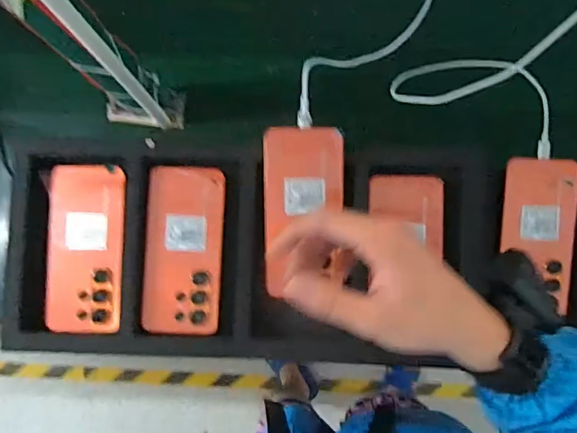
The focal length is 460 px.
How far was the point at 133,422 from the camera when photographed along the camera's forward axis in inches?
57.91

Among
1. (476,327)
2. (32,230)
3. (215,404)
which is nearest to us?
(476,327)

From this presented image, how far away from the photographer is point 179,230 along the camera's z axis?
497 mm

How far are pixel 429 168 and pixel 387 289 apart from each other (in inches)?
9.41

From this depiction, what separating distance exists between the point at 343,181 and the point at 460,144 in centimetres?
13.9

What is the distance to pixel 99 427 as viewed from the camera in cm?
148.7

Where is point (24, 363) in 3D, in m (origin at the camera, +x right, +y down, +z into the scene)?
(-0.858, 0.488, 1.586)

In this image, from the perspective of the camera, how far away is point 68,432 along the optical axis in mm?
1492

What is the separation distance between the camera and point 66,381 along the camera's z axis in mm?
1541

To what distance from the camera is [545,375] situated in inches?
10.94

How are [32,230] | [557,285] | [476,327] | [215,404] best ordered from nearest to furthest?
1. [476,327]
2. [557,285]
3. [32,230]
4. [215,404]

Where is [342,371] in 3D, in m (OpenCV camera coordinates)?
(0.171, 0.486, 1.389)

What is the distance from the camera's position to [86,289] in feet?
1.641

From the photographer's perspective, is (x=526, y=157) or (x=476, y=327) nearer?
(x=476, y=327)

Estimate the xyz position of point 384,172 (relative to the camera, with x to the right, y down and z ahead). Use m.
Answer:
(0.103, -0.046, 0.484)

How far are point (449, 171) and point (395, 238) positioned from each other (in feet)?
0.729

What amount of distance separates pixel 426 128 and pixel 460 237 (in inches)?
5.03

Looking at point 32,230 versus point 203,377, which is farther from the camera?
point 203,377

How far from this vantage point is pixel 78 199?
20.23 inches

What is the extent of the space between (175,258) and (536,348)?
354 mm

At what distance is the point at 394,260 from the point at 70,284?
1.222 ft

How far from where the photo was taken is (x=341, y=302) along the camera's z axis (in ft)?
0.938
